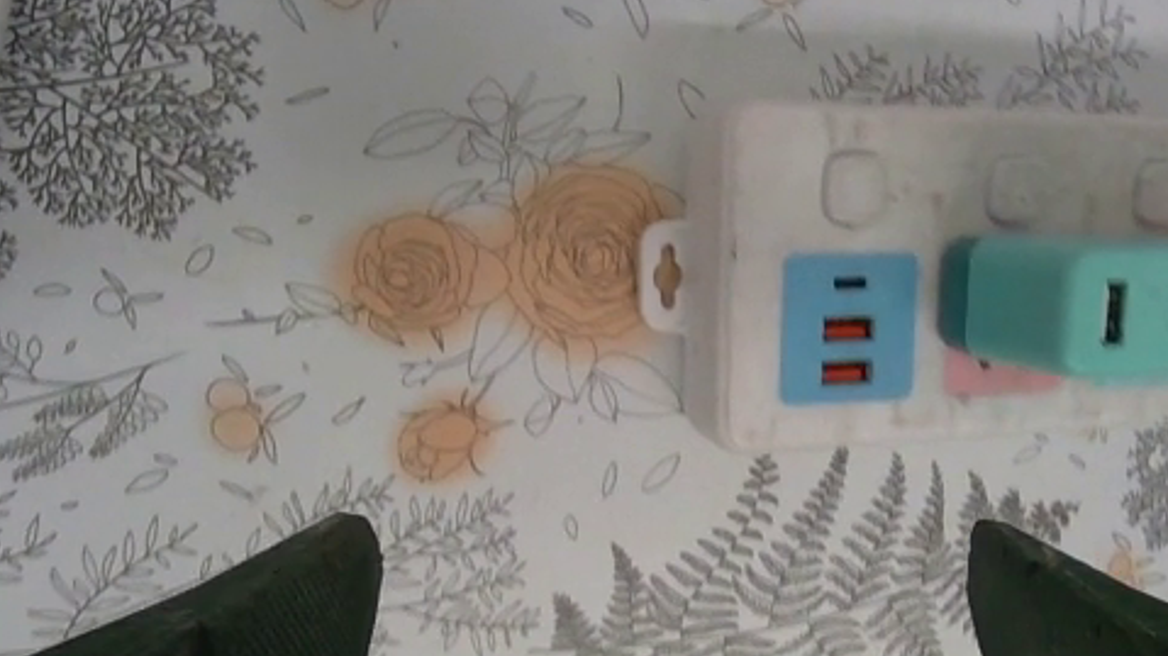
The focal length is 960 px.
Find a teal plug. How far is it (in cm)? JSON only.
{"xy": [1100, 310], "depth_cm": 18.2}
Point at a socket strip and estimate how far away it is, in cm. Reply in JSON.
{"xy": [793, 176], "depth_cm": 20.6}
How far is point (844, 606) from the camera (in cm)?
26.9
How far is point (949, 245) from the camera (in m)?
0.221
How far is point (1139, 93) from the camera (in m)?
0.261
